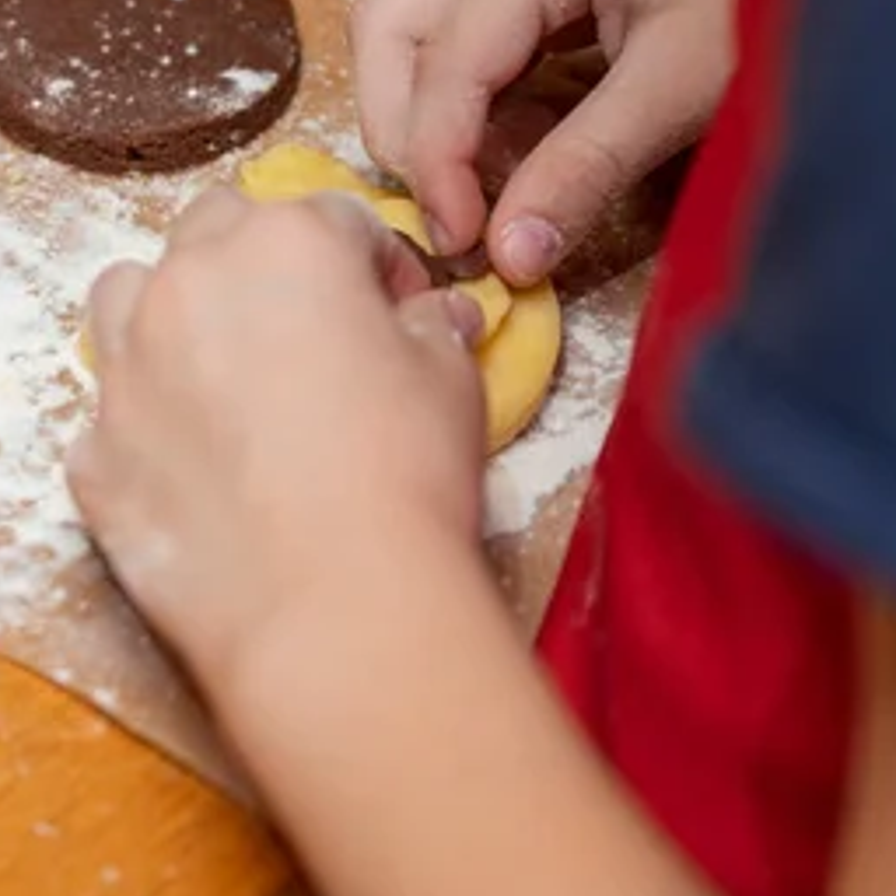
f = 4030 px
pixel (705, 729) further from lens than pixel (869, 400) Yep.
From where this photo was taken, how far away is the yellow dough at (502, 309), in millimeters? Around 974 mm.
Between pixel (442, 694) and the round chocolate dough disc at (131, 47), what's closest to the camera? Pixel (442, 694).
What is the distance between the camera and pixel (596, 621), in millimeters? The camera is 910 mm from pixel (596, 621).
